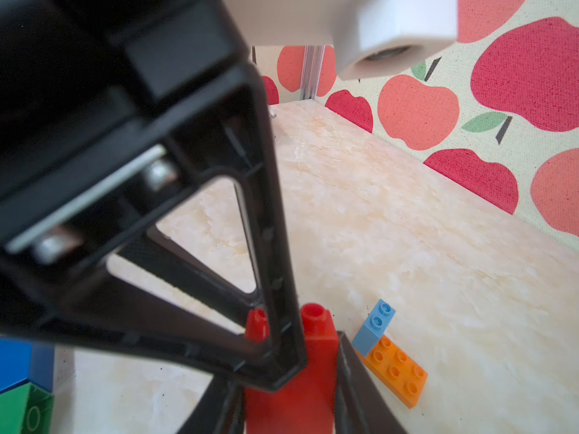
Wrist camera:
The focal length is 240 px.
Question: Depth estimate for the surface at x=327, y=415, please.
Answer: 88 mm

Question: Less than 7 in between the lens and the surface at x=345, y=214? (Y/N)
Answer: N

